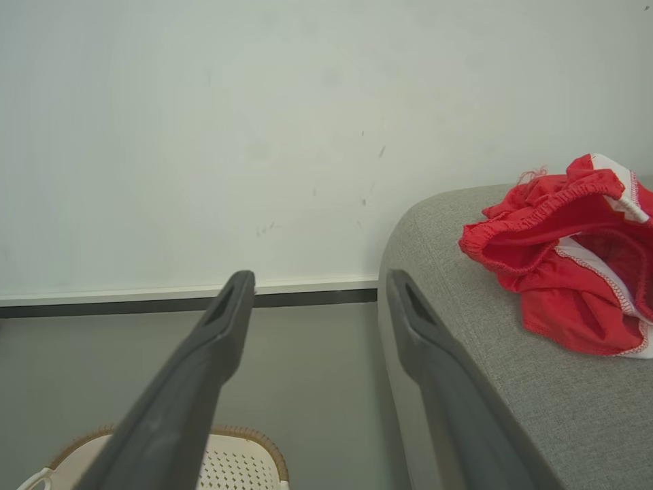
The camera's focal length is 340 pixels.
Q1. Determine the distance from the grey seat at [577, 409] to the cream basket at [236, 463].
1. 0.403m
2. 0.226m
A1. 1. 0.403m

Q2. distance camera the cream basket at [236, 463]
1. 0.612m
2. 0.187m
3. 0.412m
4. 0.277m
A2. 3. 0.412m

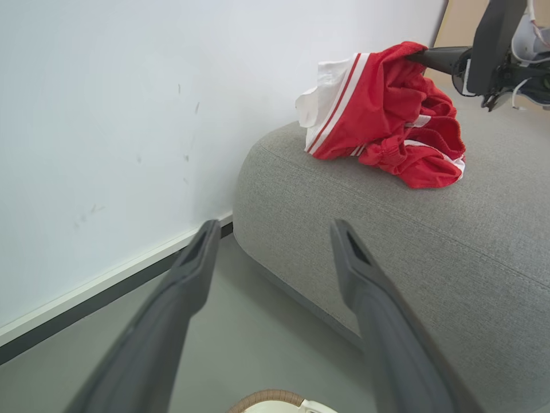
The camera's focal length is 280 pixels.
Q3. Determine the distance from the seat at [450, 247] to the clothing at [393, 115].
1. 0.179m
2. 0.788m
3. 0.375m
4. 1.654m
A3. 1. 0.179m

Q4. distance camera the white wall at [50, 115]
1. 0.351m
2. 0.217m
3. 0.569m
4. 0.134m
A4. 1. 0.351m

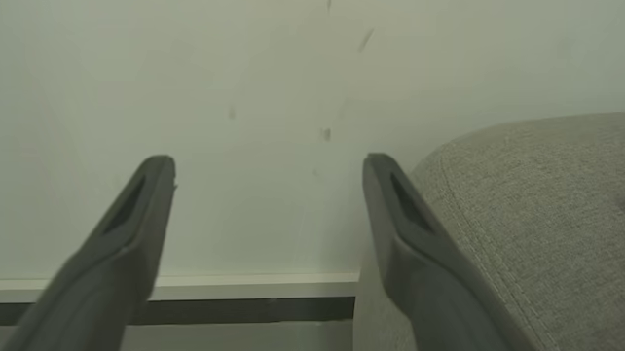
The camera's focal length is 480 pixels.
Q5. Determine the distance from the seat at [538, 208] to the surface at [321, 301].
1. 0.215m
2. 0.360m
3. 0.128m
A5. 2. 0.360m

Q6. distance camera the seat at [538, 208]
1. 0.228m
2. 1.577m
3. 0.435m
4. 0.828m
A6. 1. 0.228m

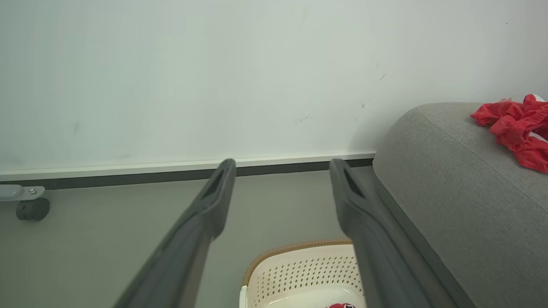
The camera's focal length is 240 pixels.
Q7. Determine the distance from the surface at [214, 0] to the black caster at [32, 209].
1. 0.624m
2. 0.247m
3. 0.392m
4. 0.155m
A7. 1. 0.624m

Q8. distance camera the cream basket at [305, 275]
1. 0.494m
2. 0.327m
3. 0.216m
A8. 1. 0.494m

